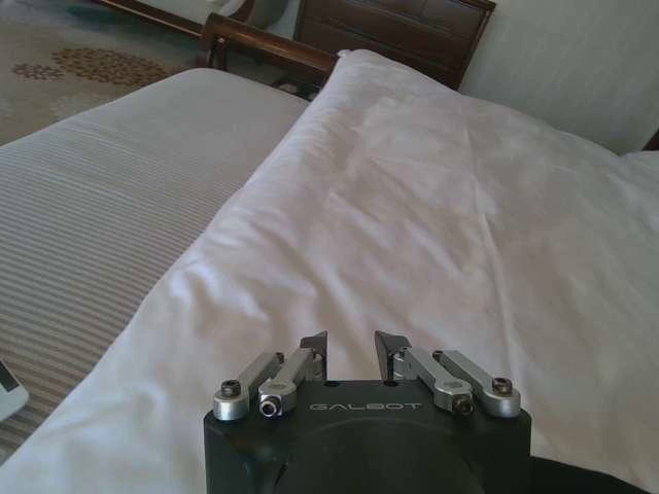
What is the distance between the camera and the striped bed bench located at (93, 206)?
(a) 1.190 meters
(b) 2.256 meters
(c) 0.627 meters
(c) 0.627 meters
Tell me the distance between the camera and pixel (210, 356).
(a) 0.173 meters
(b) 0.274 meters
(b) 0.274 meters
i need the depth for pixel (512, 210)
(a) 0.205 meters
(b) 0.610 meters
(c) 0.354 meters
(b) 0.610 meters
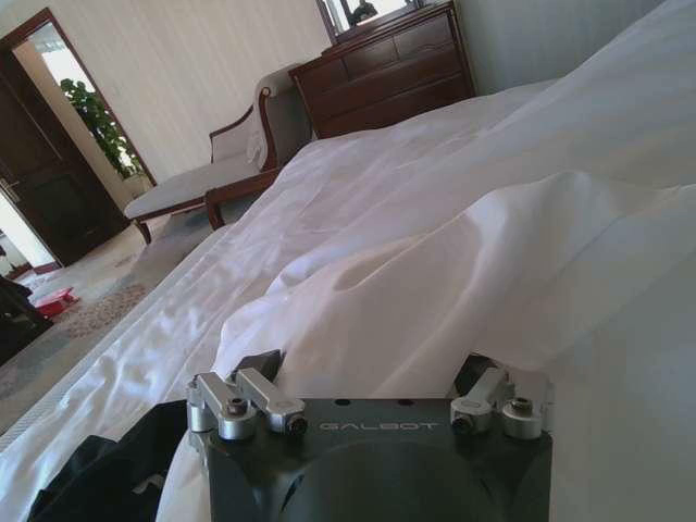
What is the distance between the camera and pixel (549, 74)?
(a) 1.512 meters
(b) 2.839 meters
(b) 2.839 meters
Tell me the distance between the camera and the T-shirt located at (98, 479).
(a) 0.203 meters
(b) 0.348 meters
(b) 0.348 meters
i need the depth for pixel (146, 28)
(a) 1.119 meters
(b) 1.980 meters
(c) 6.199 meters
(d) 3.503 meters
(d) 3.503 meters
